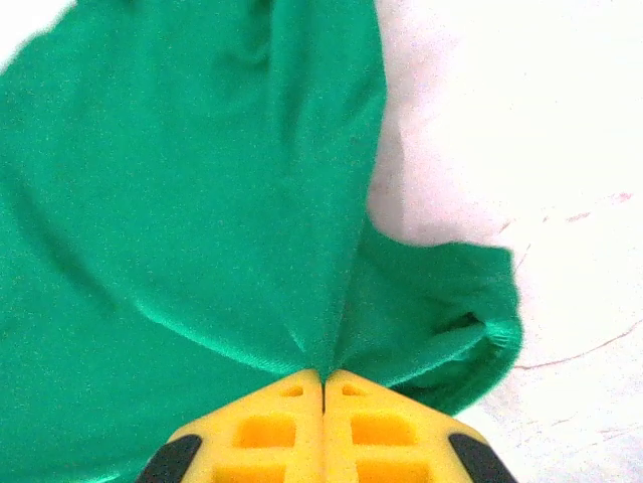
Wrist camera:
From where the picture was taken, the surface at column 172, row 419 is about 22.4 centimetres away.
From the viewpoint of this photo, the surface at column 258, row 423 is 7.2 centimetres away.
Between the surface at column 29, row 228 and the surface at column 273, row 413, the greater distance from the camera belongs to the surface at column 29, row 228.
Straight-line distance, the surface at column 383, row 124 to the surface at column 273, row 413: 16.7 centimetres.
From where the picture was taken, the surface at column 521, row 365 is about 18.6 centimetres away.
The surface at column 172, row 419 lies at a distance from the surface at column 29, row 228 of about 15.6 centimetres.
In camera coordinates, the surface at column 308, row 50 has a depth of 21.3 centimetres.
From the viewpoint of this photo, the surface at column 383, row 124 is 20.4 centimetres away.
